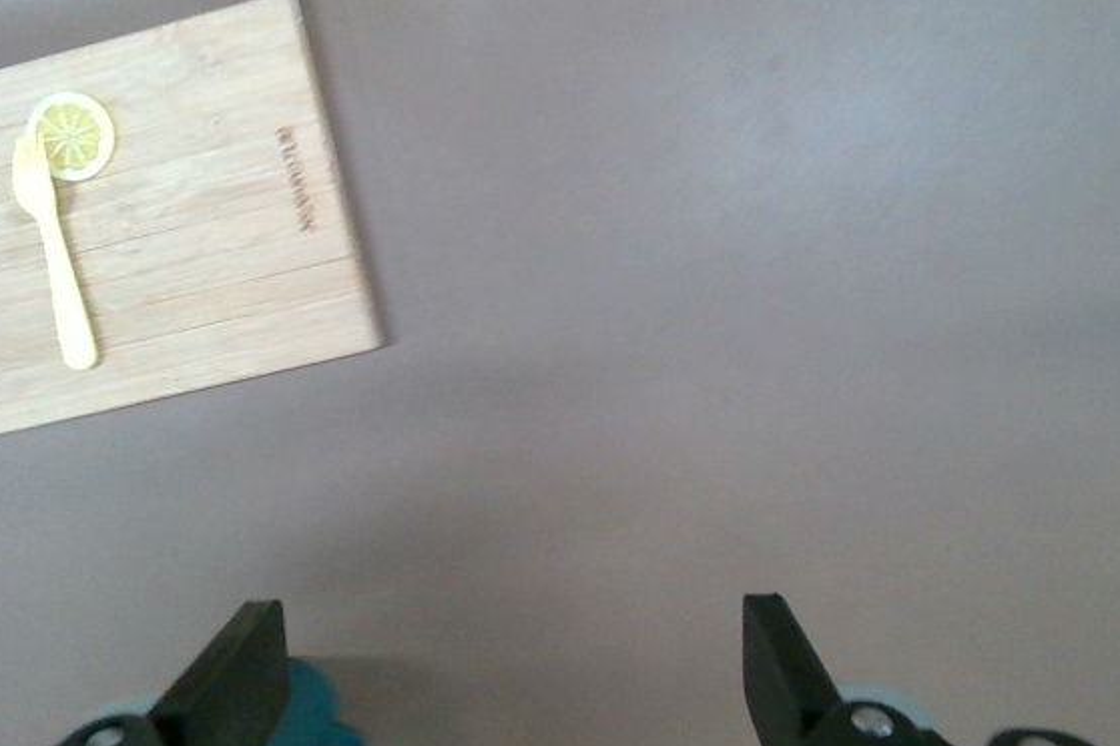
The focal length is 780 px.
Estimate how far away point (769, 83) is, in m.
0.494
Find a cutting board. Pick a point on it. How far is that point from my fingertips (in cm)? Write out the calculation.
Where the fingertips would meet: pixel (517, 604), depth ≈ 16.4 cm
Cutting board: pixel (209, 237), depth ≈ 51.0 cm
Forward = object depth - fingertip depth = 51.0 - 16.4 = 34.6 cm
Right of the fingertips ≈ -22.6 cm
Down from the fingertips ≈ -11.5 cm
Distance = sqrt(forward^2 + right^2 + down^2) = sqrt(34.6^2 + (-22.6)^2 + (-11.5)^2) = 42.9 cm
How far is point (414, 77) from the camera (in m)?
0.509
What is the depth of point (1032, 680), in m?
0.519
